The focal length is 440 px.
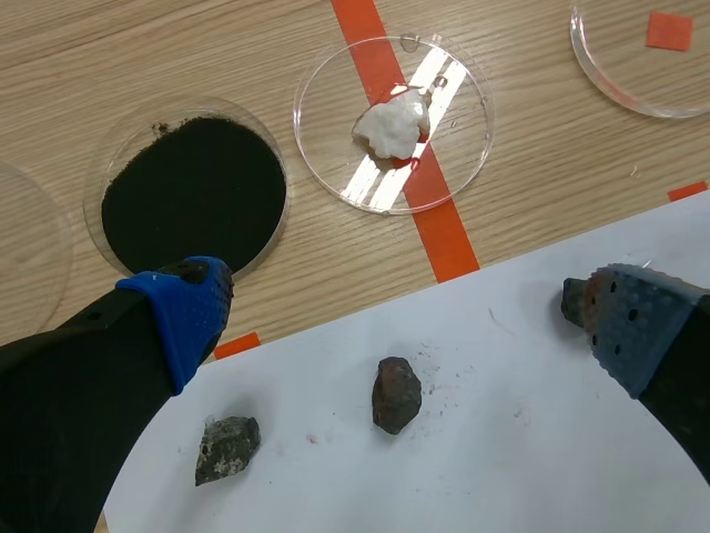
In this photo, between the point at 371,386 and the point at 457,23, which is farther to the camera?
the point at 457,23

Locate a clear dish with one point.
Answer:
(323, 150)

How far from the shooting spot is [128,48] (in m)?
0.21

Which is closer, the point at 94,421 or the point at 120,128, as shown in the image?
the point at 94,421

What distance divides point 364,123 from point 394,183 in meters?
0.03

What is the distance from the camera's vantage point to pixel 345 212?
197 millimetres

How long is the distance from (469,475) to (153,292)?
0.494 ft

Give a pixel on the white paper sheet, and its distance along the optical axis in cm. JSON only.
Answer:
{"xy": [499, 468], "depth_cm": 17.9}

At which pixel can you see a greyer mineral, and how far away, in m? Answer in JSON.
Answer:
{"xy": [227, 448], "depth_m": 0.159}

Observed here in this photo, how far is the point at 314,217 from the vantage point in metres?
0.20

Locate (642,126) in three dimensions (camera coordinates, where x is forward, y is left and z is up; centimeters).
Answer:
(20.5, -13.5, 7.1)

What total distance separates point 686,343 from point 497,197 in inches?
5.18

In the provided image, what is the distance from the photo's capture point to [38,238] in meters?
0.19

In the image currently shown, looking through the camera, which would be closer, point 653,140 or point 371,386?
point 371,386

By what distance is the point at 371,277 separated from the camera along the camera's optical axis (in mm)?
192

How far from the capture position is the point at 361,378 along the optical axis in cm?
18.4

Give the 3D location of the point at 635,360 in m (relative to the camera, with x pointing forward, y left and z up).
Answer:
(0.087, -0.056, -0.017)

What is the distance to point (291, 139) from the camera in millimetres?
202

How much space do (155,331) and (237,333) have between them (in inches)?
4.11

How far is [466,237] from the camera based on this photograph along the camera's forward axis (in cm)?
19.5
